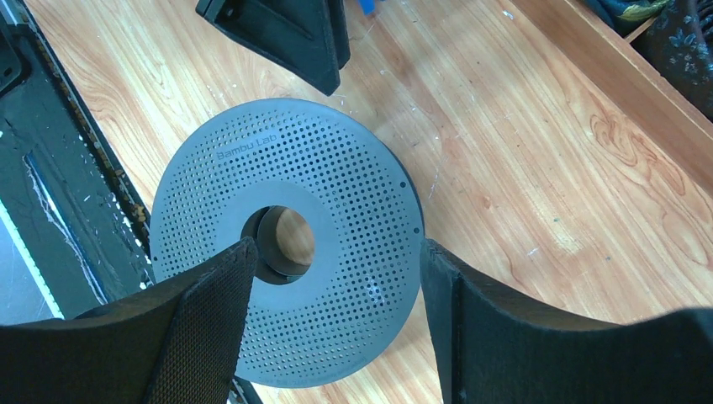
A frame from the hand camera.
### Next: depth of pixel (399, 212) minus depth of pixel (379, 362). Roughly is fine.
-8 cm

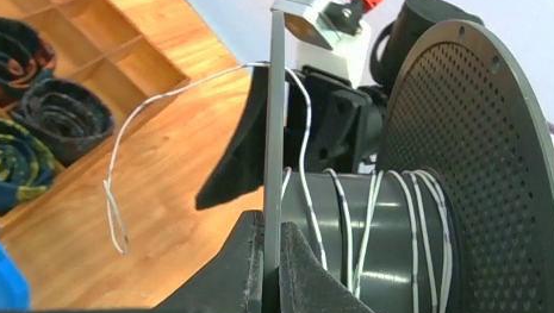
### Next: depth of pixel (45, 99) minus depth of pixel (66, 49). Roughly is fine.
-11 cm

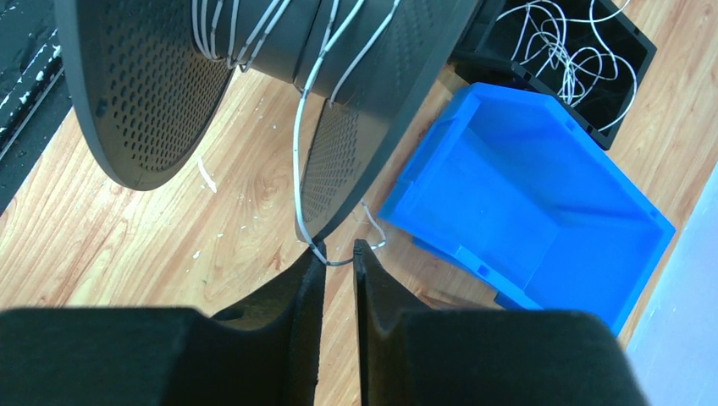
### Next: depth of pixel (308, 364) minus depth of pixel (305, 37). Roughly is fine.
-4 cm

